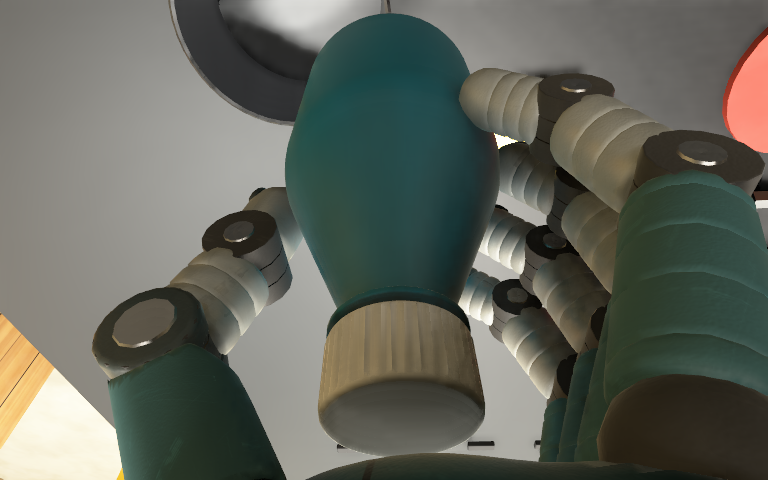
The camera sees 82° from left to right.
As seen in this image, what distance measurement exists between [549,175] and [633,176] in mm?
38

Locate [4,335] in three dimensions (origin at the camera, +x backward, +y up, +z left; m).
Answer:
(-1.366, -0.293, 1.163)

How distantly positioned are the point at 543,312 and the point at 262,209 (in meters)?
0.091

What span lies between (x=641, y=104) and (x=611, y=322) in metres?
0.330

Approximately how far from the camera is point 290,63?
30.8 cm

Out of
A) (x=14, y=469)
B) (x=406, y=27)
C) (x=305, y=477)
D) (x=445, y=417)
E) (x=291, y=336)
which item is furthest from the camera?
(x=14, y=469)

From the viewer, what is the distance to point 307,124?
119mm

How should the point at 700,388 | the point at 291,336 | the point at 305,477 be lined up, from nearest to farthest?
the point at 700,388 → the point at 291,336 → the point at 305,477

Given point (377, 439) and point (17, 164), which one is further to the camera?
point (17, 164)

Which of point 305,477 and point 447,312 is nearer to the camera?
point 447,312

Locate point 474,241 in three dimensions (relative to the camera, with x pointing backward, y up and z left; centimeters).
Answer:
(-10.8, 0.0, -2.2)

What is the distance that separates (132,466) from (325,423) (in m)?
0.033

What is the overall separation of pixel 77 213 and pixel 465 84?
1.361 ft

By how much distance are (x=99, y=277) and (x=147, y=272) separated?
0.053 metres

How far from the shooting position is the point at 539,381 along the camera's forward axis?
0.421ft

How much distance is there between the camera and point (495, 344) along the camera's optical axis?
518mm

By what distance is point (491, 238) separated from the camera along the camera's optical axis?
13.9cm

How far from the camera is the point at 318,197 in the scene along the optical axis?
0.355 feet

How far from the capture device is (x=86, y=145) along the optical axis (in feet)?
1.172

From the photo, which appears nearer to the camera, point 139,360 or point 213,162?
point 139,360

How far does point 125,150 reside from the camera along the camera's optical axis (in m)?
0.359

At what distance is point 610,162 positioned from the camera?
0.272 ft

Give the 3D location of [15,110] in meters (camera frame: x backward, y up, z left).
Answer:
(-0.339, 0.098, 0.280)
